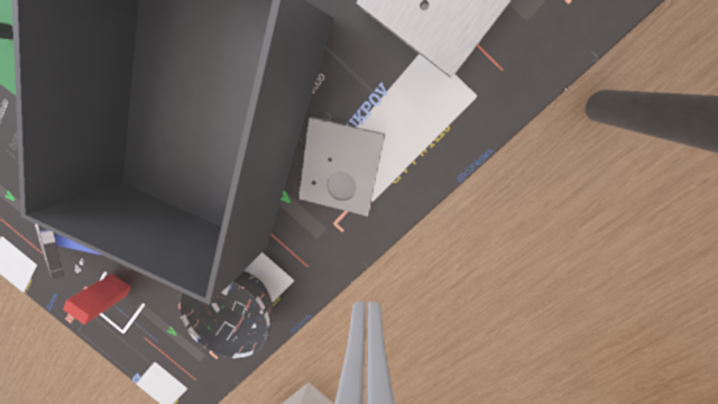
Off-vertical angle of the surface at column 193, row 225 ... 0°
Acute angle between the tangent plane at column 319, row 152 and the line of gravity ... 90°
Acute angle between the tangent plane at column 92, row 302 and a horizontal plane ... 90°
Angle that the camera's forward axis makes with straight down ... 23°
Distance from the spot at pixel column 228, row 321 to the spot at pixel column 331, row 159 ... 28 centimetres
